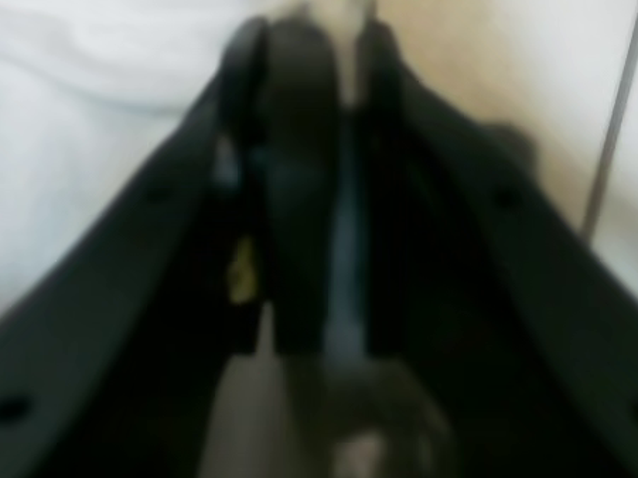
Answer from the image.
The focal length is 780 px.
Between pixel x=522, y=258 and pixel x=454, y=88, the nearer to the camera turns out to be pixel x=522, y=258.
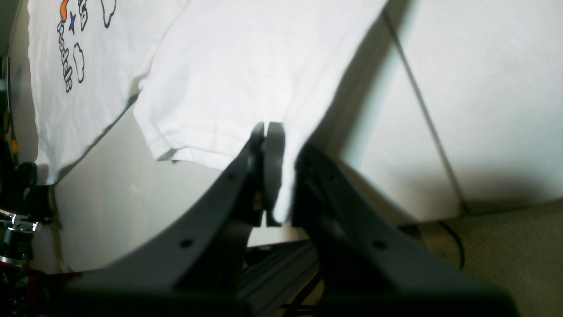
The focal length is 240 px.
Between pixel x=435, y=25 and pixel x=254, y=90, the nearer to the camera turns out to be pixel x=435, y=25.
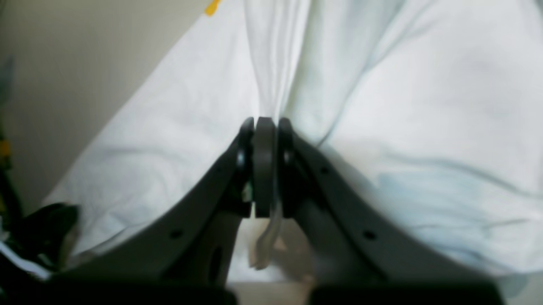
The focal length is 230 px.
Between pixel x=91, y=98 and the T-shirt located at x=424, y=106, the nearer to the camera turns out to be the T-shirt located at x=424, y=106.
